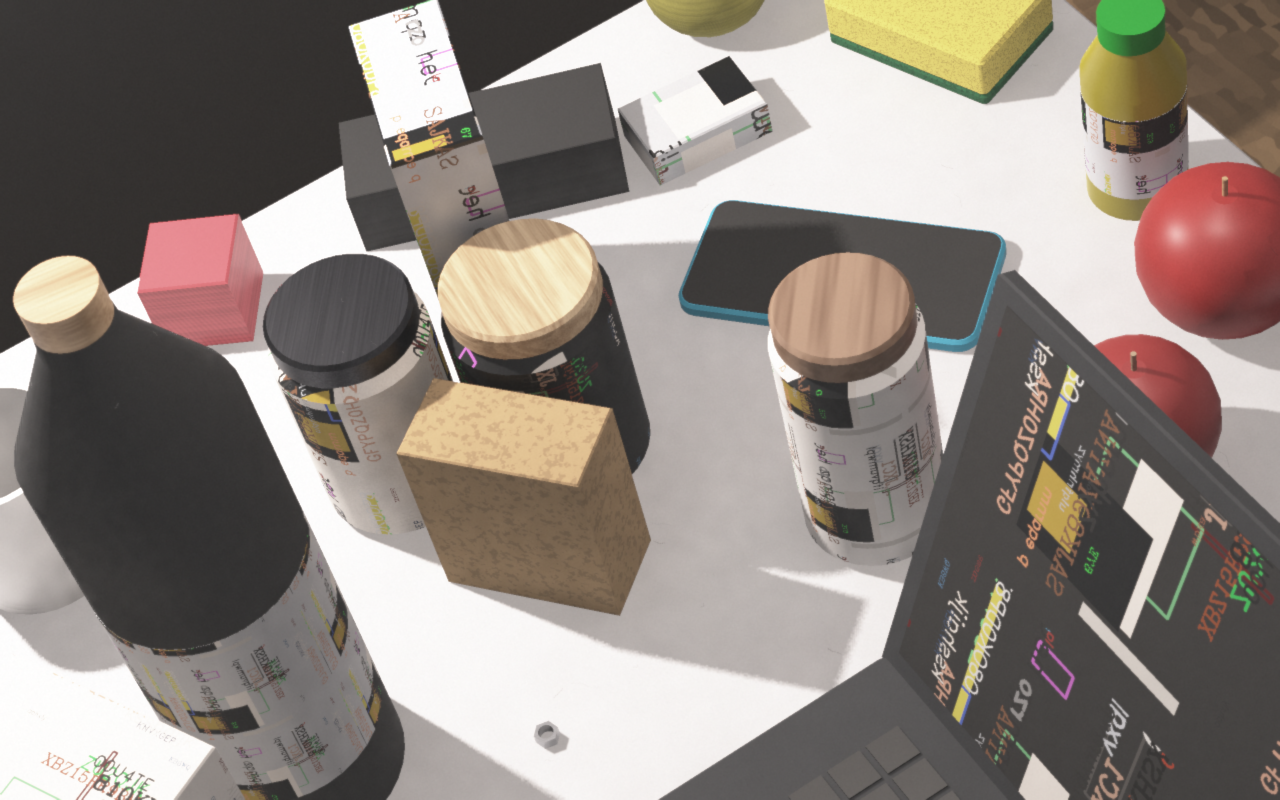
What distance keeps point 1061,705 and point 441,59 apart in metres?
0.39

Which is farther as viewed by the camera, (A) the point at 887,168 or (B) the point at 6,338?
(B) the point at 6,338

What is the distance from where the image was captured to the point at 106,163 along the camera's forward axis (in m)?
1.55

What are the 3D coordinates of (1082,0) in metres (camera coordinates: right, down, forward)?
(0.396, -0.357, 2.348)

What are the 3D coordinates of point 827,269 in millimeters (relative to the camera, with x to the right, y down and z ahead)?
(76, -53, 1060)

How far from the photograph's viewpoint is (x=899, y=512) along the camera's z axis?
110.5cm

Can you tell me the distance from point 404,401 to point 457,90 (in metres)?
0.14

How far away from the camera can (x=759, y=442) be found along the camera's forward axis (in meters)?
1.19

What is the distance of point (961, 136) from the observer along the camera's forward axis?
1289mm

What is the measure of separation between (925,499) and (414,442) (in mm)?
217

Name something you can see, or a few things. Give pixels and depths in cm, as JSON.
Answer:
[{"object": "cube", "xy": [202, 279], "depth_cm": 125.5}, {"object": "jar", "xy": [541, 322], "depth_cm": 109.8}]

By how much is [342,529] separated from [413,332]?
0.13 m

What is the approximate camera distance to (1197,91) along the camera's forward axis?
2.25 meters

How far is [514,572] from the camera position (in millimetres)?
1146

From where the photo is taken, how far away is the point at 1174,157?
121.0cm

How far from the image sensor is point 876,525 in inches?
43.64

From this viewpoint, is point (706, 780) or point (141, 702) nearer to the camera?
point (706, 780)
